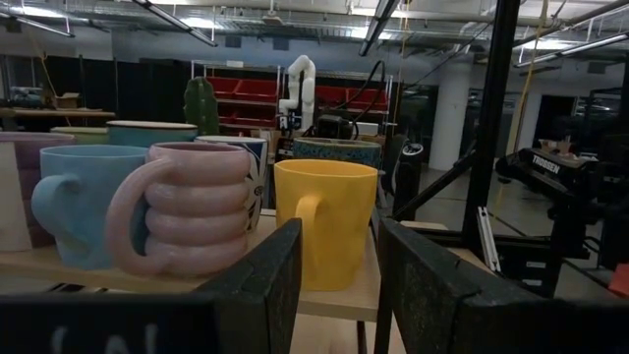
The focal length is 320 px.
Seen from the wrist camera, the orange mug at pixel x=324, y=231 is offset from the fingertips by 0.2in to the left.
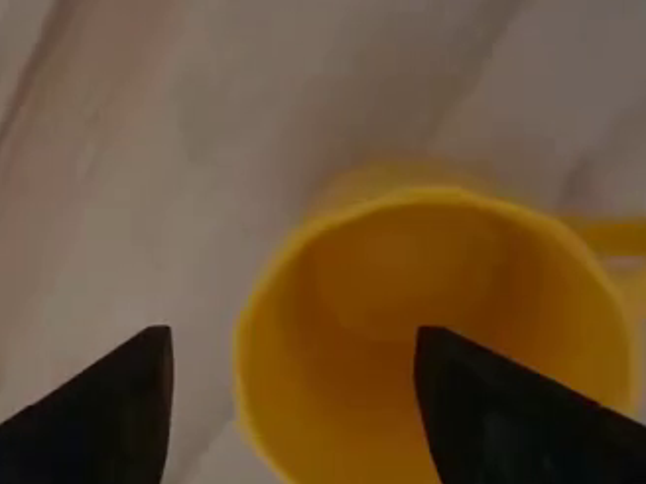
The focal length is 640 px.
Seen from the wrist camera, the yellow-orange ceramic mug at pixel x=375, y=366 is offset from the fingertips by 1.3in to the right.
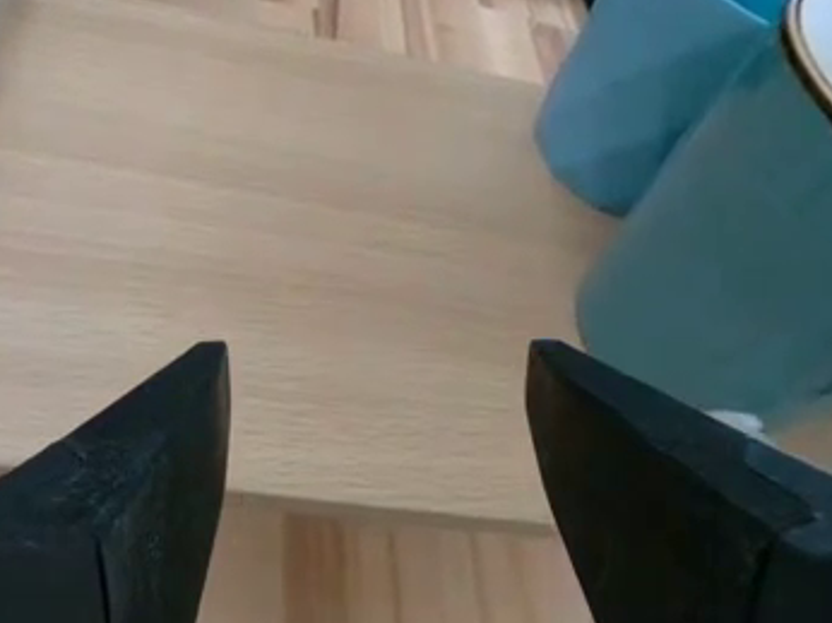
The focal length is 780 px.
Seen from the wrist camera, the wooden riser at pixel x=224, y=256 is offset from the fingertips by 1.5in to the left.
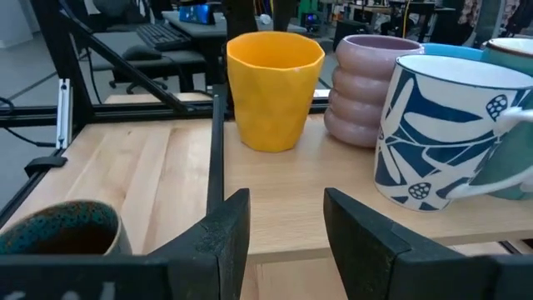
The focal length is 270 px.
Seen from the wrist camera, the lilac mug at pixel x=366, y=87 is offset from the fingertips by 3.4in to the right.
